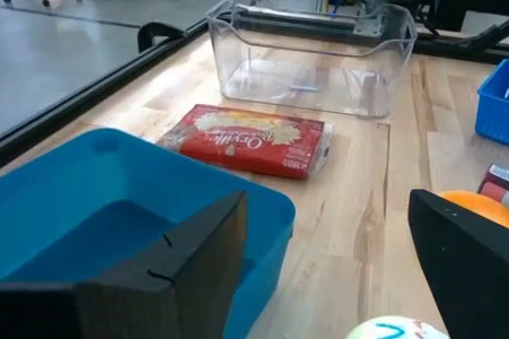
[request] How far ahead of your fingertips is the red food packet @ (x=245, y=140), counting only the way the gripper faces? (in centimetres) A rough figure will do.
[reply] 25 cm
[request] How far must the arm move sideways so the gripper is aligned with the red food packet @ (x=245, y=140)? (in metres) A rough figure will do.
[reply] left: 0.06 m
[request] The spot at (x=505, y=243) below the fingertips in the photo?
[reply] yes
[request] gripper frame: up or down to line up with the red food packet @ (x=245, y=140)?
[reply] down
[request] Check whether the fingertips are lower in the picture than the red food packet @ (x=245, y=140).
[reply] yes
